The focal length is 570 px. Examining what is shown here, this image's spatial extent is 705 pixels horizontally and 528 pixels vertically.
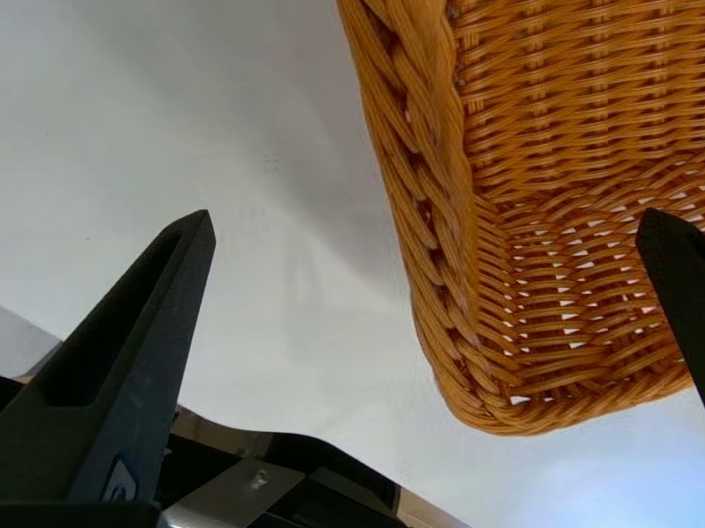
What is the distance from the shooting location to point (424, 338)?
0.151 meters

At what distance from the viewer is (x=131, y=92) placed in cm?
18.6

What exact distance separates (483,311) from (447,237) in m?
0.061

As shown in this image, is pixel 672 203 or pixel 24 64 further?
pixel 672 203

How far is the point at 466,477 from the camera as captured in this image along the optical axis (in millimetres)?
349

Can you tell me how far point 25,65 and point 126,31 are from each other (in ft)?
0.106

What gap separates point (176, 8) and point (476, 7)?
0.095m

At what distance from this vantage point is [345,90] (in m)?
0.195

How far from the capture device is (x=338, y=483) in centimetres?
44.3

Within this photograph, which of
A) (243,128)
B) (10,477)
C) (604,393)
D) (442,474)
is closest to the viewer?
(10,477)

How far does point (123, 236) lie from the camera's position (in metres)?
0.216

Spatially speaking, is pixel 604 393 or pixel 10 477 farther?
pixel 604 393

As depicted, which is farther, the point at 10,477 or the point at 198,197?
the point at 198,197

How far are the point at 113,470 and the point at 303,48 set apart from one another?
0.148 meters

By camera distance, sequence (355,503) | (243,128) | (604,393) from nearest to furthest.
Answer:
(604,393) < (243,128) < (355,503)

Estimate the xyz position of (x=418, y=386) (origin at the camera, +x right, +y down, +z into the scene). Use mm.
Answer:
(35, 63, 291)

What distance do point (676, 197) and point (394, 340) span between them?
0.137m

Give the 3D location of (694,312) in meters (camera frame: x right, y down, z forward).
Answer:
(0.062, 0.009, 0.098)

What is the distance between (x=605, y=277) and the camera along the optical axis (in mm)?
196

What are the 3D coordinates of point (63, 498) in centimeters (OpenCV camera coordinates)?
(-3.1, 2.5, 6.4)

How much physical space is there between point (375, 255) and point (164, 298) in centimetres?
15.0

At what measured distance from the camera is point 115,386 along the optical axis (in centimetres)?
7.8

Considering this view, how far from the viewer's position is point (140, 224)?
0.214m
